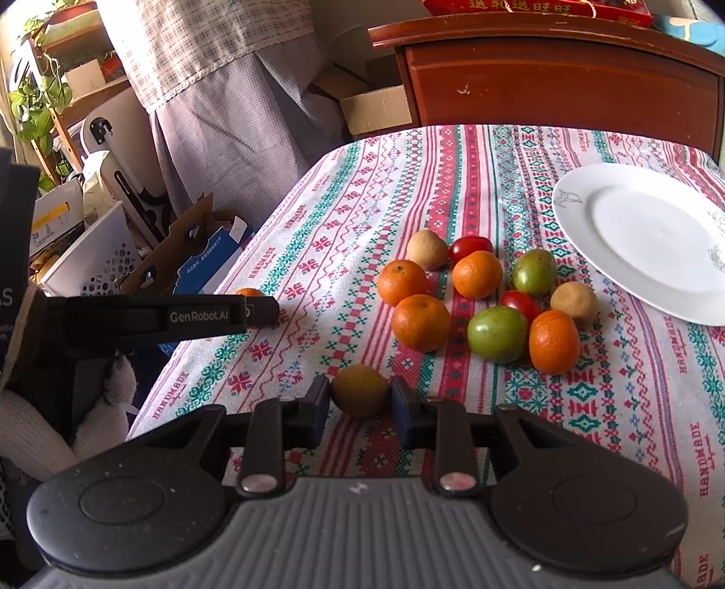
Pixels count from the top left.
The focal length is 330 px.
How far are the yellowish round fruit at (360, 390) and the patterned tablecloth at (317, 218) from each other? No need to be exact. 230 millimeters
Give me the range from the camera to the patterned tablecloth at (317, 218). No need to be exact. 326 millimeters
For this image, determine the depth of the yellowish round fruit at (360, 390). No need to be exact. 134 millimeters
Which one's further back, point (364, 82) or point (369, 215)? Point (364, 82)
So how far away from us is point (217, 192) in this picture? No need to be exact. 557 millimeters
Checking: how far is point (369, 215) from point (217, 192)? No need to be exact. 389 millimeters
